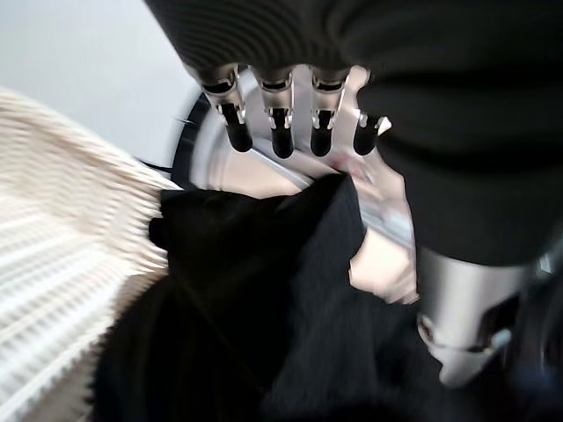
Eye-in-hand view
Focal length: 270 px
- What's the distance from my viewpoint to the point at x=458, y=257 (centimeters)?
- 6.9 centimeters
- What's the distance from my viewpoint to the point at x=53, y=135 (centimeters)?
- 19.3 centimeters
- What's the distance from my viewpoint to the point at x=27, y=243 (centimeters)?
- 17.1 centimeters
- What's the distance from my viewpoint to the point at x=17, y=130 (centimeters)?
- 18.8 centimeters
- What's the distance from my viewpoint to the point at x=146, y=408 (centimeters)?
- 11.1 centimeters
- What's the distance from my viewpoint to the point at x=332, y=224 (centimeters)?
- 14.4 centimeters
